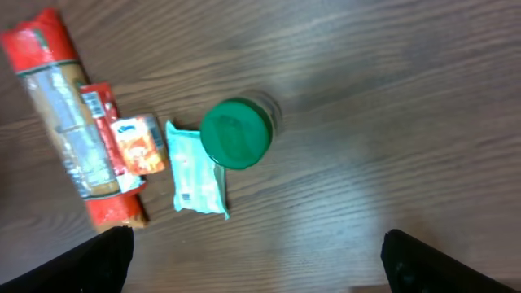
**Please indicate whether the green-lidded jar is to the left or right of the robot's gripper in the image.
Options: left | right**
left

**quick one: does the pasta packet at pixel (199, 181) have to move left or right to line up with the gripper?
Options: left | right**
right

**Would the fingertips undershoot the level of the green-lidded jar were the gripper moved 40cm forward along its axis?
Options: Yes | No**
No

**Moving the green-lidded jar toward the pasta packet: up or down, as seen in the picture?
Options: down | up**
down

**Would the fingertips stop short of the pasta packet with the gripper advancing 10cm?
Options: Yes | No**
Yes

